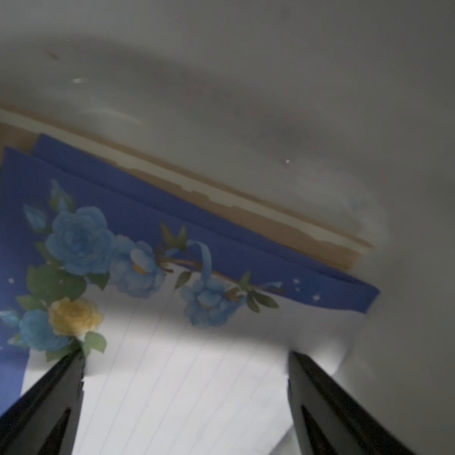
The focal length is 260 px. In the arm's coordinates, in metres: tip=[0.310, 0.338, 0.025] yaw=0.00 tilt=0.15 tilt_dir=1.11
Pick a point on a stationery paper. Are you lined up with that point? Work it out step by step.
Stationery paper: at (80, 244)
Where the gripper would land: (189, 350)
Offset right in the image ≈ -0.037 m
Offset up in the image ≈ 0.044 m
Image right, in the arm's axes = (cos(yaw), sin(yaw)) = (cos(0.00), sin(0.00)) = (1.000, 0.000)
Image up, in the arm's axes = (-sin(yaw), cos(yaw)) = (0.000, 1.000)
Move = offset right * image right + offset up * image up = -0.037 * (1.000, 0.000) + 0.044 * (0.000, 1.000) = (-0.037, 0.044) m
New position = tip + move = (0.310, 0.338) + (-0.037, 0.044) = (0.273, 0.382) m
Distance to move = sqrt((-0.037)^2 + 0.044^2) = 0.057 m
Lined up (within 0.02 m)? 0.057 >= 0.02, so no
